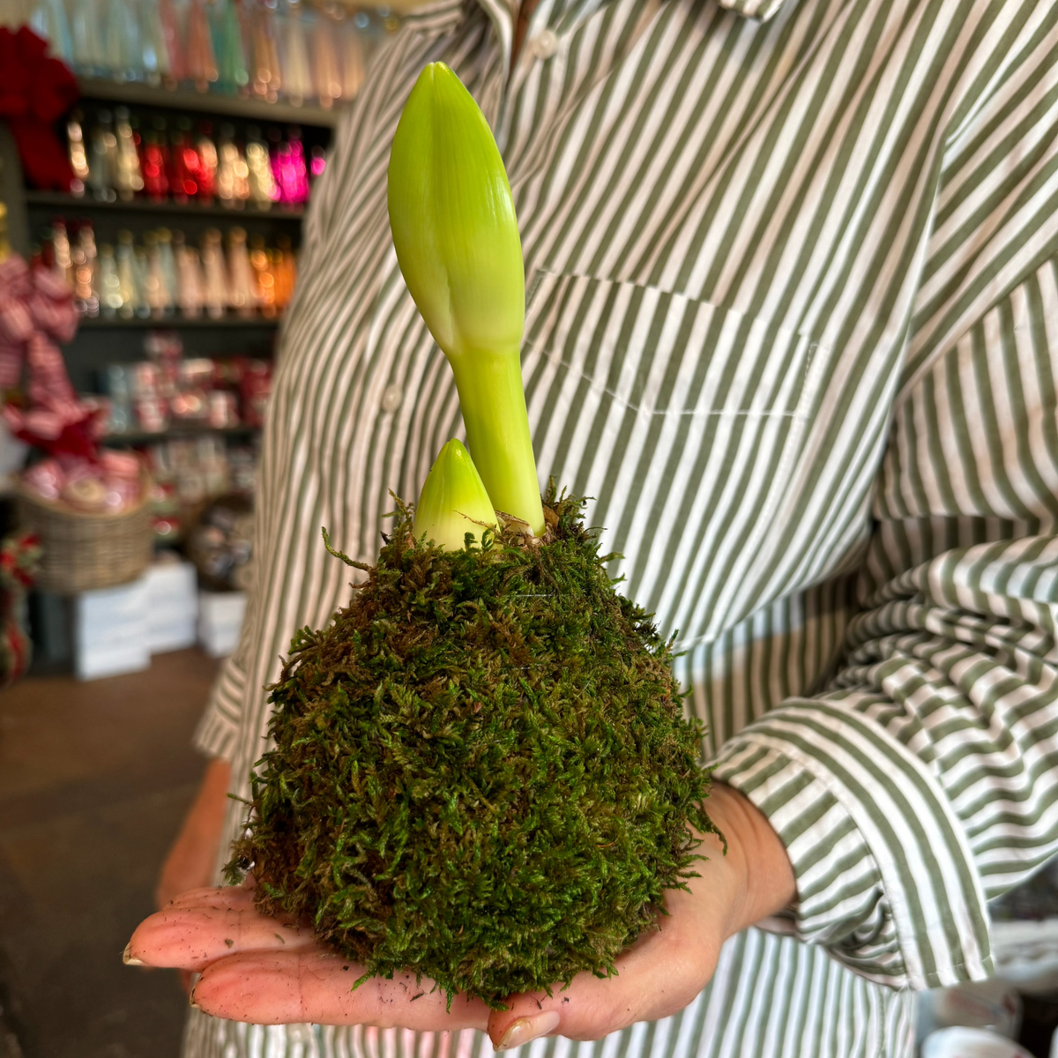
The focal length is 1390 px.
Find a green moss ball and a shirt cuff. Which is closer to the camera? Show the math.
Green moss ball: at (480, 767), depth ≈ 33.8 cm
Shirt cuff: at (866, 845), depth ≈ 38.3 cm
Comparison: 33.8 < 38.3
Closer: green moss ball
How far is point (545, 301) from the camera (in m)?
0.405
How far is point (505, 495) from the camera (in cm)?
34.7
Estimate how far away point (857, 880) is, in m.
0.382
